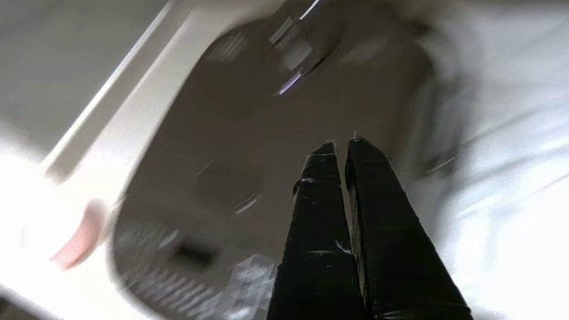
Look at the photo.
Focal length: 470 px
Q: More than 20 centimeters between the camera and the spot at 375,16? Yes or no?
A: Yes
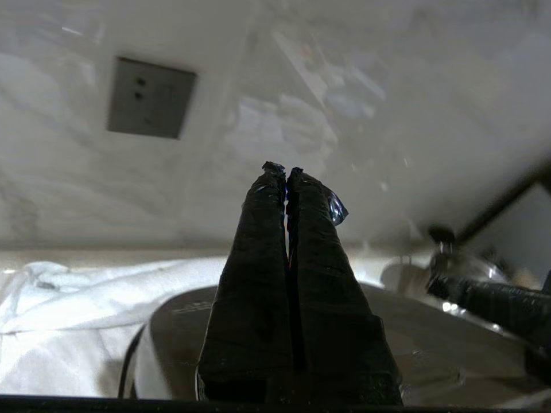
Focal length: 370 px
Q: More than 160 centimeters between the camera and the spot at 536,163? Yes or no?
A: No
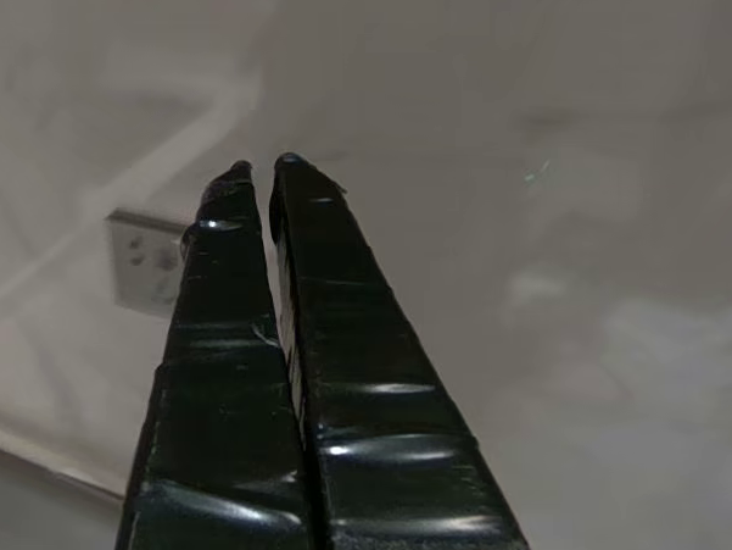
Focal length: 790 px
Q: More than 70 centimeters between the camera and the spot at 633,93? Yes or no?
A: No
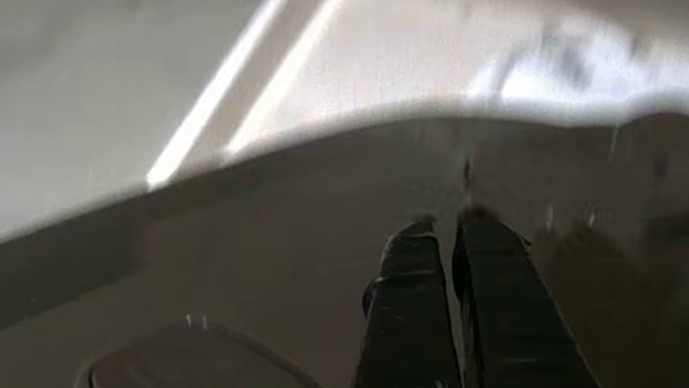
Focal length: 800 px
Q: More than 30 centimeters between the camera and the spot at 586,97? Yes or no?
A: Yes
